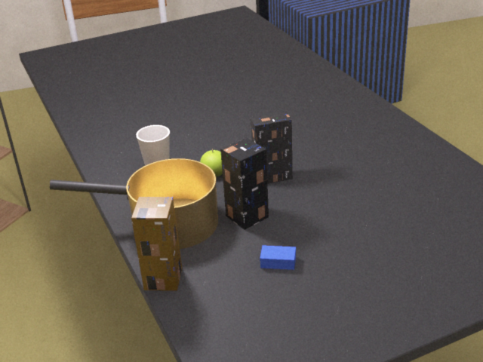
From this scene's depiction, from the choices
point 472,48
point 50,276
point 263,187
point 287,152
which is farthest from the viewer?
point 472,48

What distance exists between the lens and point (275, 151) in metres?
1.688

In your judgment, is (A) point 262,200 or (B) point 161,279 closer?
(B) point 161,279

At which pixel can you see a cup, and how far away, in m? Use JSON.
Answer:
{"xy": [154, 143], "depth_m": 1.717}

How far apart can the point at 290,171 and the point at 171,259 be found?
18.69 inches

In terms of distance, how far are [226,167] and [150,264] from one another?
0.941 feet

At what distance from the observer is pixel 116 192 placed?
1.546 meters

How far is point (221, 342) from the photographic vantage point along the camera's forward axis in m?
1.299

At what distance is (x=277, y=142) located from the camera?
1.676 m

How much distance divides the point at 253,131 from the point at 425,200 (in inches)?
17.26

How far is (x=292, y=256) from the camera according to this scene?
1.455 meters

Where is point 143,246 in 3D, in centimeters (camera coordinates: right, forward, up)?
(-19.3, 136.5, -13.0)

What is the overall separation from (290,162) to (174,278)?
47.0 centimetres

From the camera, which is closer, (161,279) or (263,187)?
(161,279)

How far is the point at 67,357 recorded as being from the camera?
83.29 inches

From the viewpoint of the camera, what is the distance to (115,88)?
223.8 centimetres

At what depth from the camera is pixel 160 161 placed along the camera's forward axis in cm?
163.1

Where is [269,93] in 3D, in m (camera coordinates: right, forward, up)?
(0.087, 2.148, 0.269)
